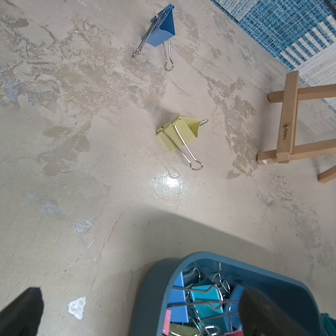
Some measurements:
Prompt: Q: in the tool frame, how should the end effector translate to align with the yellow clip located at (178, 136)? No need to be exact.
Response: 2 inches right / 1 inch up

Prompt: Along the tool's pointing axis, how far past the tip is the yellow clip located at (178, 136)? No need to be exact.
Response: Roughly 8 inches

